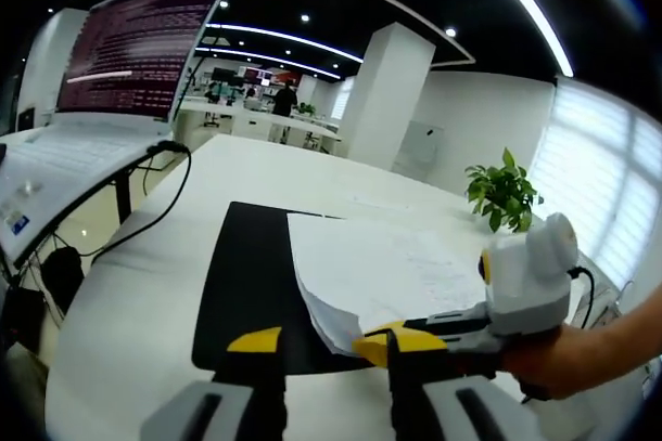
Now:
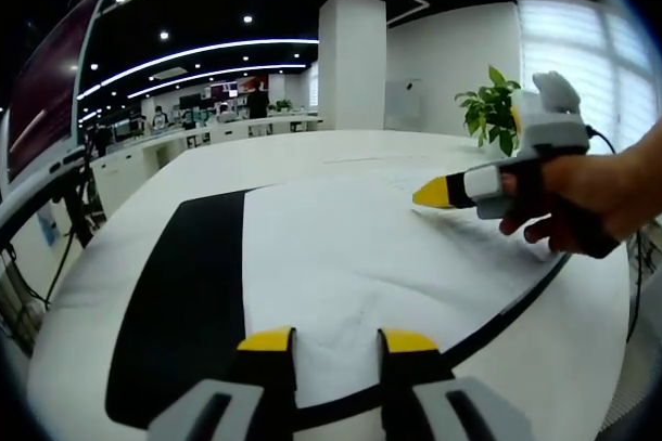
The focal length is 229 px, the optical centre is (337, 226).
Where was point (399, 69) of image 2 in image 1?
[426, 113]
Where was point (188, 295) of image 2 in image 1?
[260, 288]
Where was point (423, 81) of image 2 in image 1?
[444, 132]
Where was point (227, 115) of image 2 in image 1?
[253, 102]
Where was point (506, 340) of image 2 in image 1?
hidden
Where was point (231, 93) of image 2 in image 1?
[263, 82]
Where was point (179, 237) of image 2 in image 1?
[240, 238]
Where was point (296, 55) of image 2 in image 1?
[335, 65]
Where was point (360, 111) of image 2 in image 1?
[377, 141]
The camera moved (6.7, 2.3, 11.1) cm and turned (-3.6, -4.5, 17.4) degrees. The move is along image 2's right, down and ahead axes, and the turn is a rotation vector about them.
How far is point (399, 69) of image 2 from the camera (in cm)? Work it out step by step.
In image 1: (426, 113)
Lens distortion: too large to triangulate
Estimated depth ≈ 304.8 cm
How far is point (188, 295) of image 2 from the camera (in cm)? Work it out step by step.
In image 1: (260, 288)
Lens distortion: too large to triangulate
Estimated depth ≈ 14.1 cm
